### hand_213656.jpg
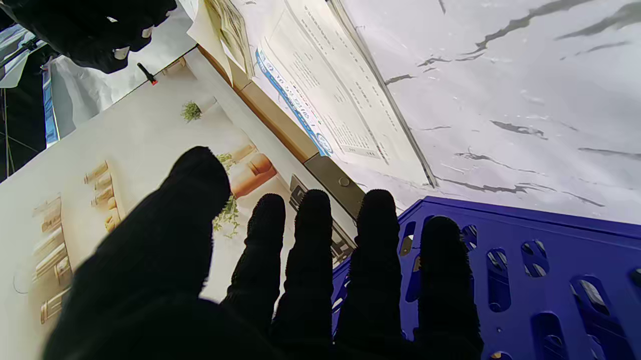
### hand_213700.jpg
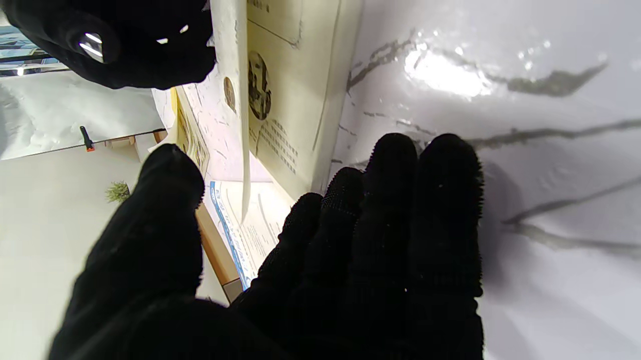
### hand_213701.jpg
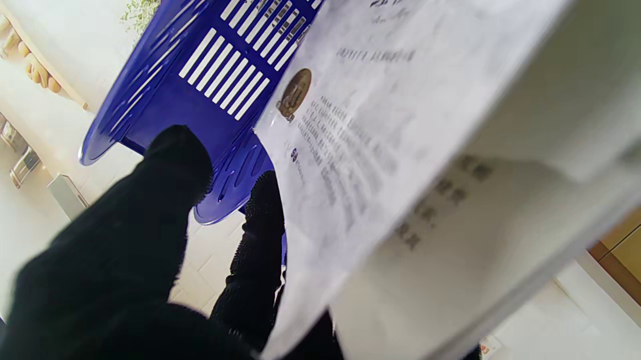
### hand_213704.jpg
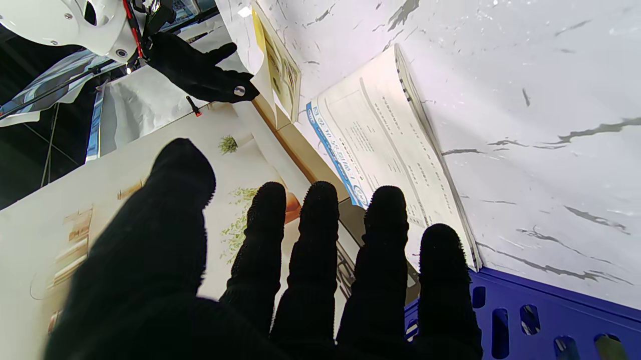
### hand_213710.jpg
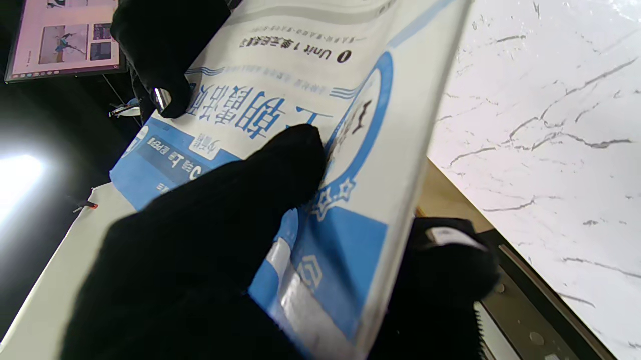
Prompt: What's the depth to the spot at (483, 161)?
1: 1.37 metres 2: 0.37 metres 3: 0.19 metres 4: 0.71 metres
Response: 2: 0.37 metres

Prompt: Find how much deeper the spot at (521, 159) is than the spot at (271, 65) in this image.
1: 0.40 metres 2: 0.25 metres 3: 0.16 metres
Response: 3: 0.16 metres

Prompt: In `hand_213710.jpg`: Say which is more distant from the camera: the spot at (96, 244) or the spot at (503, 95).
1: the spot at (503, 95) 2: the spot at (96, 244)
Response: 2: the spot at (96, 244)

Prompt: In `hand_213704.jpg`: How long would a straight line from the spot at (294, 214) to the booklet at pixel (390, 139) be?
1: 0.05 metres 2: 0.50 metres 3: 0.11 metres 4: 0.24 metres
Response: 2: 0.50 metres

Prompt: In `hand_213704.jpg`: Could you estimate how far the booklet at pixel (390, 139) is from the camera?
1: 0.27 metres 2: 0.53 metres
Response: 1: 0.27 metres

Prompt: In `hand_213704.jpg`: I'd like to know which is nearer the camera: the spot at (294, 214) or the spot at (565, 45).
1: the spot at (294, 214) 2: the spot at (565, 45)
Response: 2: the spot at (565, 45)

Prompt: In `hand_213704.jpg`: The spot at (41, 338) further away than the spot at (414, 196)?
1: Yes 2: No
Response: 1: Yes

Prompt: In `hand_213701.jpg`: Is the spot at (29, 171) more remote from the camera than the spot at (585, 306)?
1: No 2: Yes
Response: 2: Yes

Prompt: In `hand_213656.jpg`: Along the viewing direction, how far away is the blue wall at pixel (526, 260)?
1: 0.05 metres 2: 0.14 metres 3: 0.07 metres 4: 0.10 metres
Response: 2: 0.14 metres

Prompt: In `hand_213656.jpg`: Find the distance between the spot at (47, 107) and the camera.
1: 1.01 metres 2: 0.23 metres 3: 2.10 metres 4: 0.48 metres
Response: 3: 2.10 metres

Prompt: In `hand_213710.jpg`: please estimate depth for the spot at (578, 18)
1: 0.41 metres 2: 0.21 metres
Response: 2: 0.21 metres

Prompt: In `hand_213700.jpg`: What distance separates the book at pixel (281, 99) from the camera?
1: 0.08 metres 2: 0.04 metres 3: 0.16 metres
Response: 3: 0.16 metres

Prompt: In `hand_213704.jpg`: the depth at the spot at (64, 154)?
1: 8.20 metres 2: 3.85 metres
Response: 2: 3.85 metres

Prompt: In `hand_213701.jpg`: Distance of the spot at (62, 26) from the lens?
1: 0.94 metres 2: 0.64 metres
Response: 2: 0.64 metres

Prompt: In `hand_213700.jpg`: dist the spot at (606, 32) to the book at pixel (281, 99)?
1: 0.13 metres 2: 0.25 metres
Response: 1: 0.13 metres

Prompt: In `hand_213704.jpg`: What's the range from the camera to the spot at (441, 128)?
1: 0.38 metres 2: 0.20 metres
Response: 2: 0.20 metres

